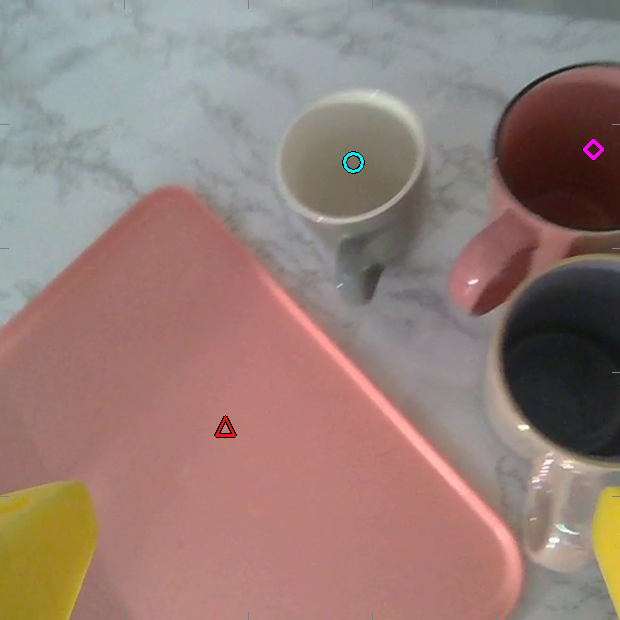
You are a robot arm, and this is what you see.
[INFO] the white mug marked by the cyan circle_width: 7.3 centimetres.
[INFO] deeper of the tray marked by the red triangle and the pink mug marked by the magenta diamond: The tray.
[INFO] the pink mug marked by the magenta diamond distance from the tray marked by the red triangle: 27.7 centimetres.
